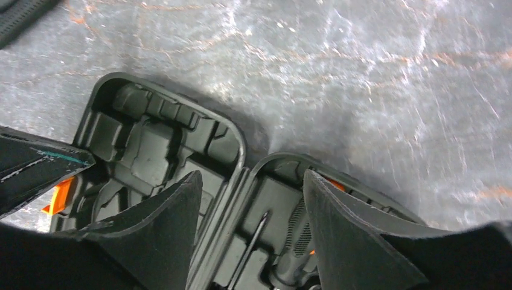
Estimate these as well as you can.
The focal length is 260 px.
Would a small move of the gripper to the camera's left take it farther from the orange latch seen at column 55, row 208? No.
Suppose the right side of the image were blacked out. Would the orange latch be hidden? No.
Stitching this image onto the right end of a panorama, would the case seen at column 155, row 138 sit nearer the stitch line than the far edge? Yes.
